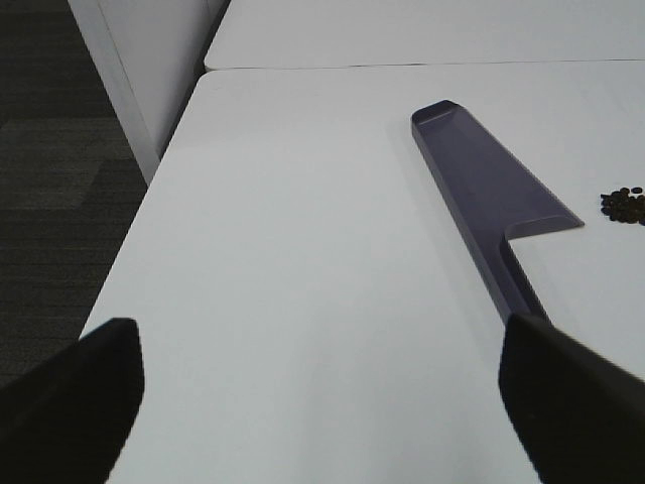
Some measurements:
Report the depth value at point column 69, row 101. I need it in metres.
around 1.968 metres
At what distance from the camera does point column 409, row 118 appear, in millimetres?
around 576 millimetres
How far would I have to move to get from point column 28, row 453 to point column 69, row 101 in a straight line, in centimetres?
around 217.2 centimetres
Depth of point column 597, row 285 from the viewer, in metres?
around 0.417 metres
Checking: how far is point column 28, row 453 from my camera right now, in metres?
around 0.076 metres
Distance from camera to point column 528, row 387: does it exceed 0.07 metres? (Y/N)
Y
